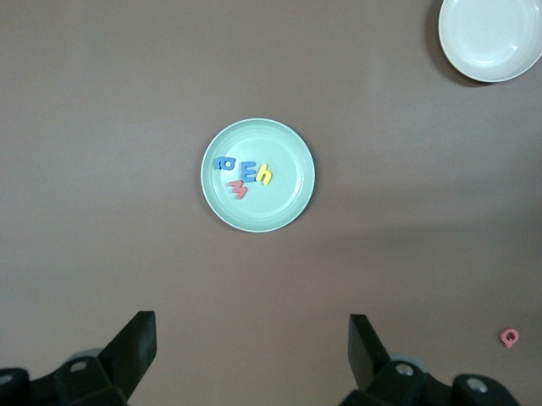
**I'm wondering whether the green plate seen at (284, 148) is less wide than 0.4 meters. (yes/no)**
Yes.

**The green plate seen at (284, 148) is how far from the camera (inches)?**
23.2 inches.

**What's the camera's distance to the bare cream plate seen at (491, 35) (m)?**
0.583 meters.

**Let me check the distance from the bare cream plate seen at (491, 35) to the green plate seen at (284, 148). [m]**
0.422 meters.

